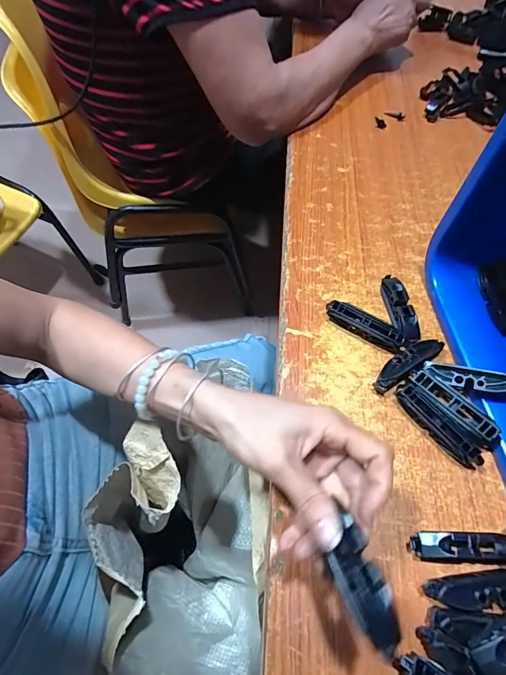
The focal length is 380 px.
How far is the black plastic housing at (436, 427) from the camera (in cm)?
31.7
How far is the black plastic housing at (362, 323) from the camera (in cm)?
36.4
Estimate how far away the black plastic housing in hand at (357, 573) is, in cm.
19.7
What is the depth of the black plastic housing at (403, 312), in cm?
37.6
